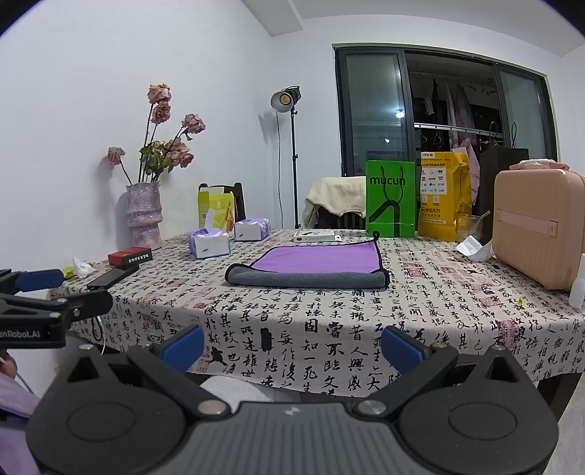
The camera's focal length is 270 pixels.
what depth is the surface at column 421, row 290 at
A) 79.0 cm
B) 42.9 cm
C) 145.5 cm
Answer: B
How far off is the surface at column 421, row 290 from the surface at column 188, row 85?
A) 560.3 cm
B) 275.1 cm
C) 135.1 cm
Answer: C
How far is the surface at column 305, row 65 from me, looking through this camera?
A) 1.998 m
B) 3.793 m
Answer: A
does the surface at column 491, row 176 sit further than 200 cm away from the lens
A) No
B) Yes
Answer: A
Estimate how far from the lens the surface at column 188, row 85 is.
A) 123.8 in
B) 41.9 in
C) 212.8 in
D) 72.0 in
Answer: B
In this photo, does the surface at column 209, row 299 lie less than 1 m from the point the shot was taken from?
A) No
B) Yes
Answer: B
